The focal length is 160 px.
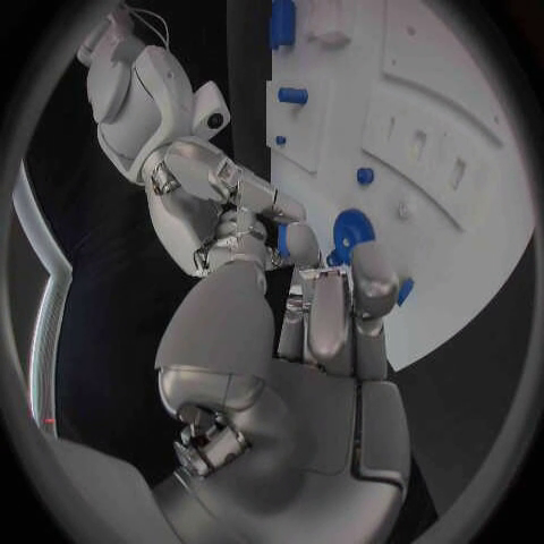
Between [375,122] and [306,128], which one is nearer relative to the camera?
[375,122]

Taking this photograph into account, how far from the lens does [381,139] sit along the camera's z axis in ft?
0.32

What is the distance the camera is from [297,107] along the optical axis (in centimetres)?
16.2

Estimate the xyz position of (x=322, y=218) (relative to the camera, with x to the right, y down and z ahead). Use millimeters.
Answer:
(71, -66, 221)

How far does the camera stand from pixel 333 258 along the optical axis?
0.20 metres

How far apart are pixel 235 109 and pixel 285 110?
34.2cm

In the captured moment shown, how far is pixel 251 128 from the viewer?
1.124 feet

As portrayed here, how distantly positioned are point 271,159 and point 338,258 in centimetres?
22.8

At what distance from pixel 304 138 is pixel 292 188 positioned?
0.09 meters

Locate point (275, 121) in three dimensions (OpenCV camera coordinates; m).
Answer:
(0.001, -0.206, 0.214)

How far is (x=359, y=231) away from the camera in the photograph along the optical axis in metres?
0.15

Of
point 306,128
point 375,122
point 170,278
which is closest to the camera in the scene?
point 375,122

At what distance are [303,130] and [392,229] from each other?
15.2cm

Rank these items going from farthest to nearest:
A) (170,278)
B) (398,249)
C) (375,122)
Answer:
1. (170,278)
2. (398,249)
3. (375,122)

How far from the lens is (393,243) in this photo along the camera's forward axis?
0.420 ft

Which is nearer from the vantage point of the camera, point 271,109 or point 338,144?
point 338,144

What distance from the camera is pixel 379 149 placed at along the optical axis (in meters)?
0.10

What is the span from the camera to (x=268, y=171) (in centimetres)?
34.1

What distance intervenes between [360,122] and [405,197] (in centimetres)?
7.4

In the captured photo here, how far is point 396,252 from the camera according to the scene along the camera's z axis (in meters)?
0.13

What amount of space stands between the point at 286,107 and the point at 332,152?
0.326 feet

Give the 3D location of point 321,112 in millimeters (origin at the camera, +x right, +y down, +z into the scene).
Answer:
(54, -152, 139)

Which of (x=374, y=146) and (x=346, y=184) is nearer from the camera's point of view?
(x=374, y=146)
